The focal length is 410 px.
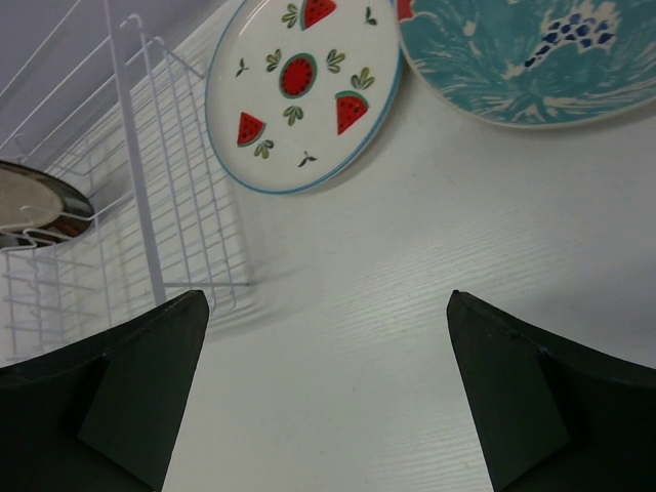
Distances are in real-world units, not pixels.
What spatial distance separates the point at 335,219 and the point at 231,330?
0.150 metres

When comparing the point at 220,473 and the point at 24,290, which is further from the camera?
the point at 24,290

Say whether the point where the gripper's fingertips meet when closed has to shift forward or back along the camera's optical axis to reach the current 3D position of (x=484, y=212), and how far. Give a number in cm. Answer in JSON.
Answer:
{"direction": "forward", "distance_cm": 12.2}

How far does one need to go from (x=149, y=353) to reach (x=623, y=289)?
249 millimetres

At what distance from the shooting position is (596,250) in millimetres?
236

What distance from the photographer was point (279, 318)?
354 millimetres

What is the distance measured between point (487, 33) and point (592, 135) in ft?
0.315

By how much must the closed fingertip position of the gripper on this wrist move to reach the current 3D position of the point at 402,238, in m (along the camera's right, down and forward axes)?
(0.058, -0.025, 0.151)

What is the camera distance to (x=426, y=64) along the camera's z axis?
0.894ft

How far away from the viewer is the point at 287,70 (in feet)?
1.190

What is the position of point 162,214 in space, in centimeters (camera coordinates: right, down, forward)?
(-18.1, -3.3, 44.9)

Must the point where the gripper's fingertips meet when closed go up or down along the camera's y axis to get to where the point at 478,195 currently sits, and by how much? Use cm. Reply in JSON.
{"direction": "up", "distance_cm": 5.4}

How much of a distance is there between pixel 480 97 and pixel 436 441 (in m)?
0.231

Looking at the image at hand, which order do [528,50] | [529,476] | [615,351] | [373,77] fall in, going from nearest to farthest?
[529,476]
[615,351]
[528,50]
[373,77]

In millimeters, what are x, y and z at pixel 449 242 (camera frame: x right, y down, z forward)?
(87, -1, 281)

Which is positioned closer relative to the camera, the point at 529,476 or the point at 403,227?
the point at 529,476

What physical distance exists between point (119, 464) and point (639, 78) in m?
0.289

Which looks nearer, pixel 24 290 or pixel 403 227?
pixel 403 227

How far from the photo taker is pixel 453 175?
0.930ft

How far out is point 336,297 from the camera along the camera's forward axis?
32.5cm

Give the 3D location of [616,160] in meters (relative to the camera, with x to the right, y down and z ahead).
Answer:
(0.171, -0.049, 0.234)

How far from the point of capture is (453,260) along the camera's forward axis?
0.916 feet

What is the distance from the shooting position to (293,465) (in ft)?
1.100

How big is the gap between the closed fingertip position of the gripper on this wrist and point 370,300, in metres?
0.166

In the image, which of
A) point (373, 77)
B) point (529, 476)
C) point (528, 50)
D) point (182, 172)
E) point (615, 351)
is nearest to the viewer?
point (529, 476)

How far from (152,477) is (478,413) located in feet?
0.303

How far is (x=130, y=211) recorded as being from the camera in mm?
481
